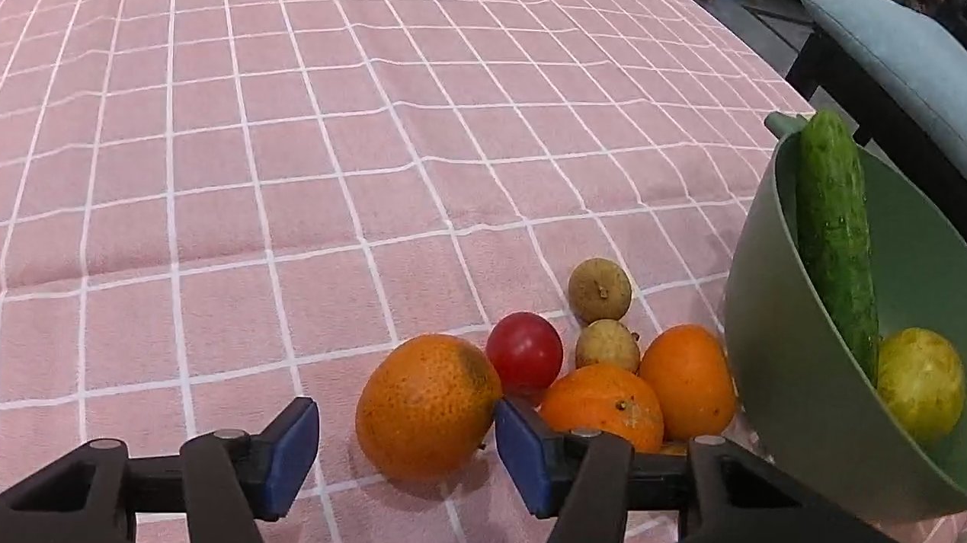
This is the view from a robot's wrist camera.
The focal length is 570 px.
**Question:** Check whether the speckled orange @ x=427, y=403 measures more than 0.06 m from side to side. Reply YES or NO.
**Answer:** NO.

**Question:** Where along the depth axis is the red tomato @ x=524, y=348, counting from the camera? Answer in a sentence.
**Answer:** The camera is separated from the red tomato @ x=524, y=348 by 0.191 m.

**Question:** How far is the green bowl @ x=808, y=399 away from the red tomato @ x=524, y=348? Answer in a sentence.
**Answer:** The vector from the green bowl @ x=808, y=399 to the red tomato @ x=524, y=348 has a length of 0.103 m.

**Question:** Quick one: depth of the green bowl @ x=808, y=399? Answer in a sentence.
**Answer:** The z-distance from the camera to the green bowl @ x=808, y=399 is 0.153 m.

